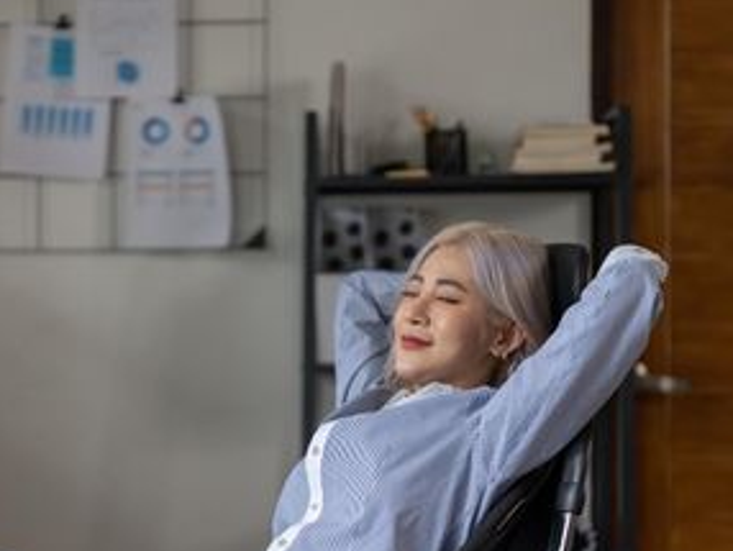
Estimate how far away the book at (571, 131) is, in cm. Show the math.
Edges: (522, 131), (609, 131)
Real span ~ 16.7 cm
Span in pixels = 609 - 522 = 87 px
Focal length ~ 2090 px
Depth = focal length * real span / span in pixels = 2090 * 16.7 / 87 = 401.2 cm
